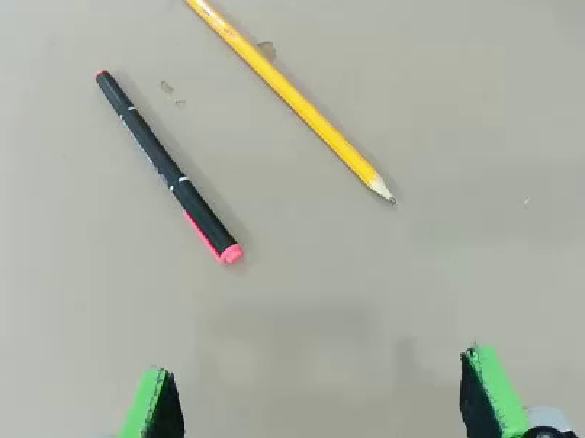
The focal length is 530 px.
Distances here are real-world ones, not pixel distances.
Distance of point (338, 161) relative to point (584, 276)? My estimate is 13.4 centimetres.
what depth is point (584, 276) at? About 22.7 centimetres from the camera.
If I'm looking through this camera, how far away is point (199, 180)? 26.7 centimetres.
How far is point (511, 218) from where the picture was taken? 23.7 centimetres from the camera.
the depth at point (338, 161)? The camera is 25.5 centimetres from point (338, 161).
